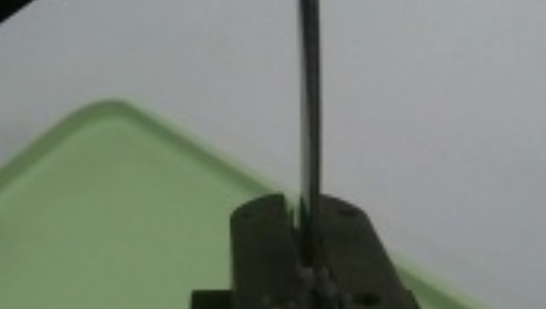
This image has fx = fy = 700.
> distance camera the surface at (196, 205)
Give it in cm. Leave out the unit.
35.9
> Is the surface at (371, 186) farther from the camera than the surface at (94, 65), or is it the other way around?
surface at (94, 65)
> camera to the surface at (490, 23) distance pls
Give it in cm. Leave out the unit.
39.8
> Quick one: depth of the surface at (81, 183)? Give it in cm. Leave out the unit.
40.1
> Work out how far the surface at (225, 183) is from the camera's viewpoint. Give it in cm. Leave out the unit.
36.5
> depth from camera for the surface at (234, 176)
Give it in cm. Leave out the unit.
35.9
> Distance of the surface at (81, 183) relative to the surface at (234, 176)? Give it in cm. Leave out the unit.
10.1
